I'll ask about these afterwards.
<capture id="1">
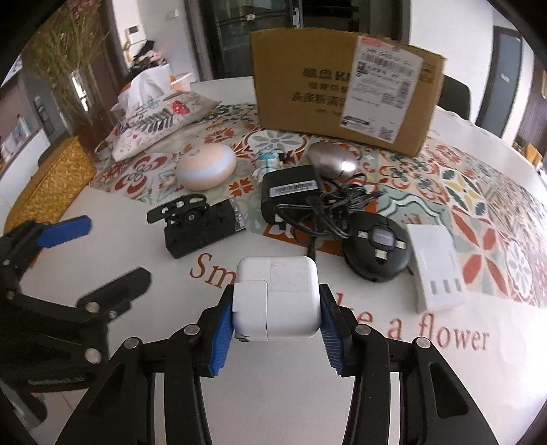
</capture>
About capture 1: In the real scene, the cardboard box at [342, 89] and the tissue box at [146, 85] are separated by 34.0 cm, point to point.
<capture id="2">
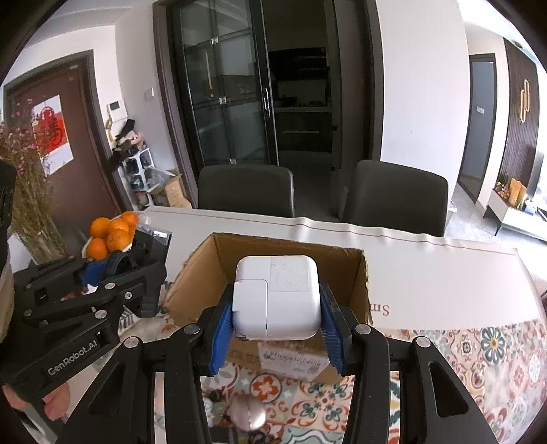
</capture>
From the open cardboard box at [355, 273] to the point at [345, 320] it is 22.3 cm.
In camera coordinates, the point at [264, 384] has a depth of 26.8 cm.
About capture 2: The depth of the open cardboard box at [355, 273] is 28.5 cm.
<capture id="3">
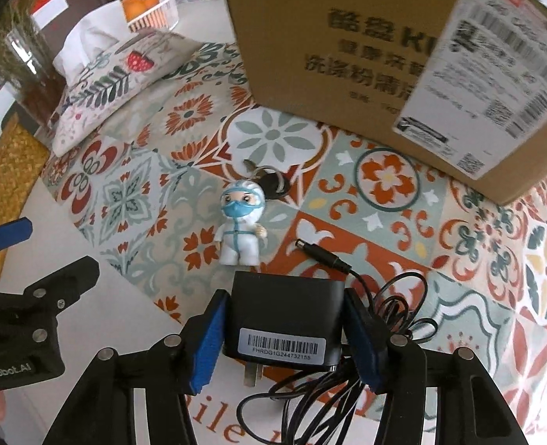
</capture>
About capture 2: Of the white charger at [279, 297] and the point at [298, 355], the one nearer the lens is the white charger at [279, 297].
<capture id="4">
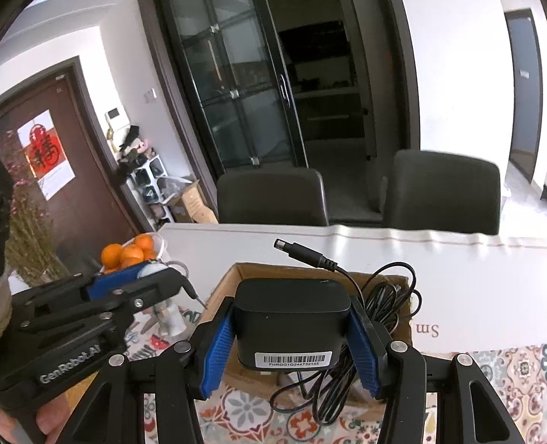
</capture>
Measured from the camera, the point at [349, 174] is 224.5 cm away.
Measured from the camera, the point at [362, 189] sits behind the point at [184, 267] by 137.1 cm.
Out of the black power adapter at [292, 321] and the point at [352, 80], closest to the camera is the black power adapter at [292, 321].
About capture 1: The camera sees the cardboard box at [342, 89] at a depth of 19.6 cm.
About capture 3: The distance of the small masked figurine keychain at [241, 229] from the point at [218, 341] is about 6.4 cm.
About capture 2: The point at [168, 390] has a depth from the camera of 4.3 cm.
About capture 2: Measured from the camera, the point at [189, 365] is 5.4 cm away.
